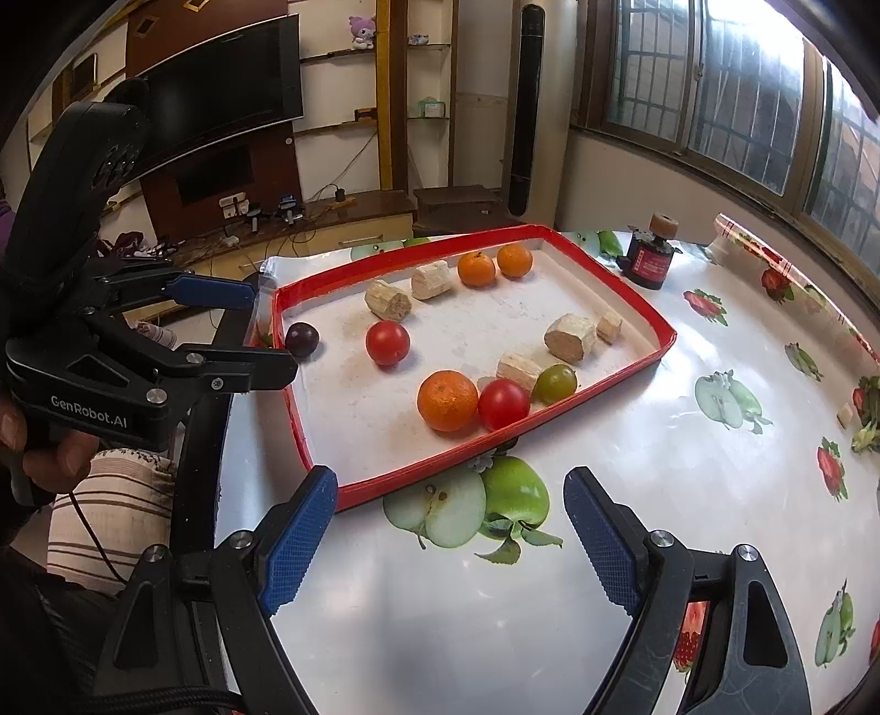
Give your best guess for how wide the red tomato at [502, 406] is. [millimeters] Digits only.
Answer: 30
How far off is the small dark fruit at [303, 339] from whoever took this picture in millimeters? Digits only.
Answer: 237
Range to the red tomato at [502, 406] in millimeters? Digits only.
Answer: 195
